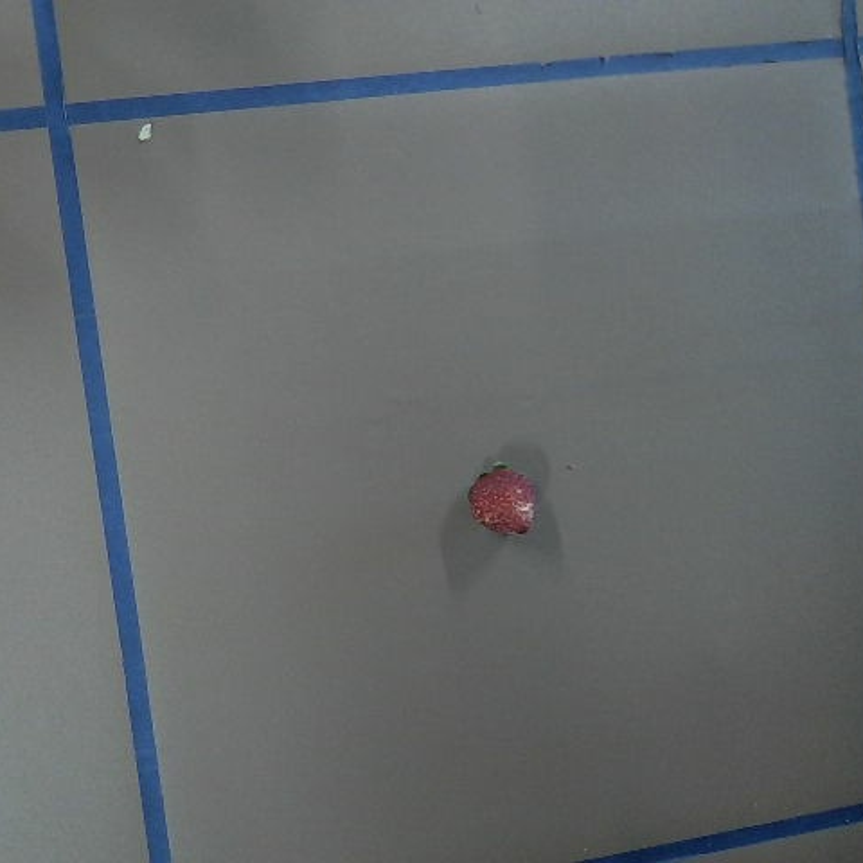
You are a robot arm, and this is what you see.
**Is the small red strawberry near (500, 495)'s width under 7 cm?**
yes

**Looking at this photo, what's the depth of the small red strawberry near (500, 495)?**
383 mm

